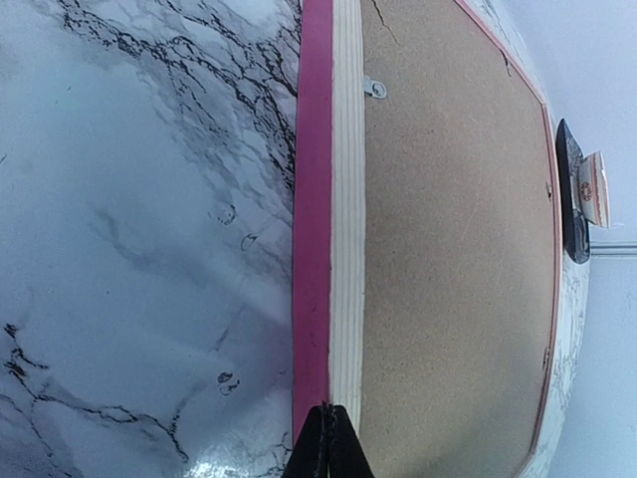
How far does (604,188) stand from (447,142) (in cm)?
36.4

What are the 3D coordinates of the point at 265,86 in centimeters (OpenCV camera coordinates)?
(-2.0, -5.4, 10.4)

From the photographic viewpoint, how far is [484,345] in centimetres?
17.8

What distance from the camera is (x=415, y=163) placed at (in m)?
0.14

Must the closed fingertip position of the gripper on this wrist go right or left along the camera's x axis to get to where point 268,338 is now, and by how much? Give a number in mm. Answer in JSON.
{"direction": "left", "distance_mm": 19}

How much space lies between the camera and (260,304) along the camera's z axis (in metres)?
0.10

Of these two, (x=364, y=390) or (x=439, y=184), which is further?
(x=439, y=184)

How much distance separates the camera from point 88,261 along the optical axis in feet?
0.23

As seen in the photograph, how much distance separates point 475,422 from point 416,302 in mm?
113

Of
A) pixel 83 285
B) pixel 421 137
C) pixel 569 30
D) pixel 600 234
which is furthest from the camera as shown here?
pixel 600 234

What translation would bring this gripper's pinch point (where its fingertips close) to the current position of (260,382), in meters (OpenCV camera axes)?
(-0.022, -0.009, 0.008)

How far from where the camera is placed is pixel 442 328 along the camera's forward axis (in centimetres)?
14.8

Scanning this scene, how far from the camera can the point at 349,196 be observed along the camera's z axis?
10.4 cm

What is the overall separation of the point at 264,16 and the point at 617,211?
835 mm

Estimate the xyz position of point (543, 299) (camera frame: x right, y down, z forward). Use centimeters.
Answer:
(20.5, 5.0, 26.6)

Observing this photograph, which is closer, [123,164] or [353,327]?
[123,164]

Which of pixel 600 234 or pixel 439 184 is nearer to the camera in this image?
pixel 439 184

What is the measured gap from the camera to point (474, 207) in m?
0.17

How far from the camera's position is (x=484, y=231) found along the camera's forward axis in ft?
0.58

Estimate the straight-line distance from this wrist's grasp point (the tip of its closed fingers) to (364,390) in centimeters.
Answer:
2.7

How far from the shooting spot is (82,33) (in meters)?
0.07

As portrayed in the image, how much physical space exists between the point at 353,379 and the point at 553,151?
36.1 cm

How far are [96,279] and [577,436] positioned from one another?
89.9 centimetres

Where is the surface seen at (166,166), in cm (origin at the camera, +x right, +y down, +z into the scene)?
(-4.4, -2.2, 8.4)

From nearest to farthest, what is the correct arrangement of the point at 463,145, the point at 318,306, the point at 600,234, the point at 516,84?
the point at 318,306, the point at 463,145, the point at 516,84, the point at 600,234

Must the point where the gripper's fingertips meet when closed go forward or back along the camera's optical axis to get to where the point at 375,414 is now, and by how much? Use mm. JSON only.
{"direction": "forward", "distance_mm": 28}

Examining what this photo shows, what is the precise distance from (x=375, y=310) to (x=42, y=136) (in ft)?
0.39
